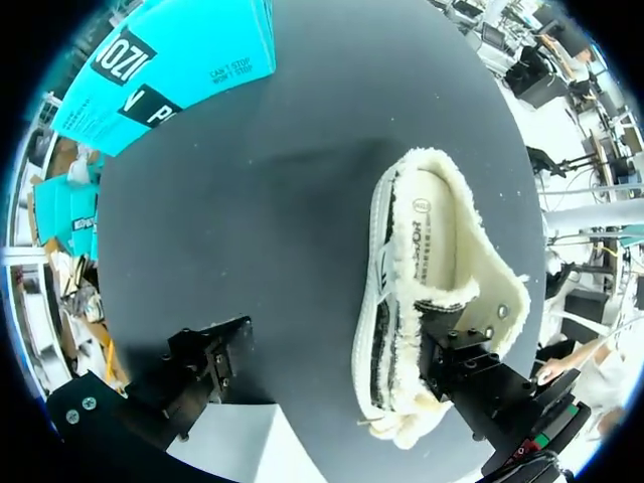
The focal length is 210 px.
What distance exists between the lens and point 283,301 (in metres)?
0.183

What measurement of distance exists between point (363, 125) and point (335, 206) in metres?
0.090

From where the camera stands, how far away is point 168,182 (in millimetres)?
181

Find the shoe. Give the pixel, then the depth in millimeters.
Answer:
(418, 293), 105 millimeters

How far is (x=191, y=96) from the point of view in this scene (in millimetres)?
162

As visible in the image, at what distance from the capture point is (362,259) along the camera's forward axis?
183 mm

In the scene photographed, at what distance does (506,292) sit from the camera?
93 mm

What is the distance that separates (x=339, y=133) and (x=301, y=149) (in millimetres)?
40

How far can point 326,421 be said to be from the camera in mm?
181

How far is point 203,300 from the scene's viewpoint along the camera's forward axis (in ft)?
0.595

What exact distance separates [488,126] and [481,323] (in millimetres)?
254

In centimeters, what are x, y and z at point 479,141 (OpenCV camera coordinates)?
(18.6, -13.0, 18.7)

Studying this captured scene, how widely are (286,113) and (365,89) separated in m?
0.092

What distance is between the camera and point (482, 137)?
18.7 centimetres

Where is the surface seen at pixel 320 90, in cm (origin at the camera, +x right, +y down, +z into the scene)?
(-0.8, -17.0, 18.4)

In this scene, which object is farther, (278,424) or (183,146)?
(183,146)

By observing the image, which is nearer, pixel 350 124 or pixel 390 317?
pixel 390 317

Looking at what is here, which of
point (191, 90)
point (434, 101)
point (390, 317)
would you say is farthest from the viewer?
point (434, 101)
